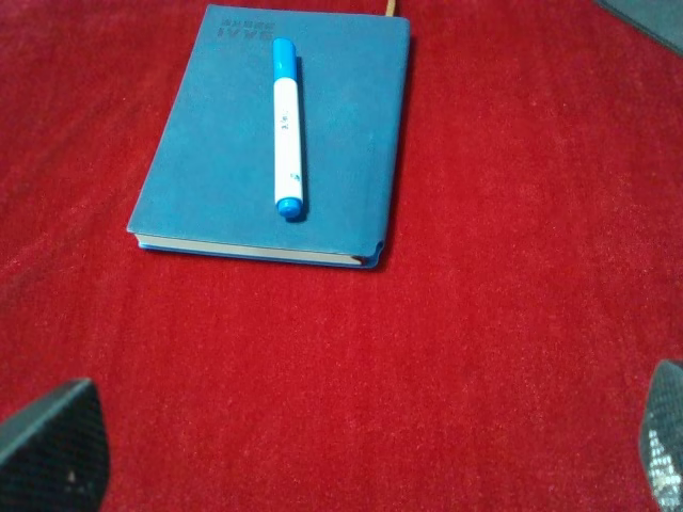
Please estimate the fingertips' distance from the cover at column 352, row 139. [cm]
About 31.1 cm
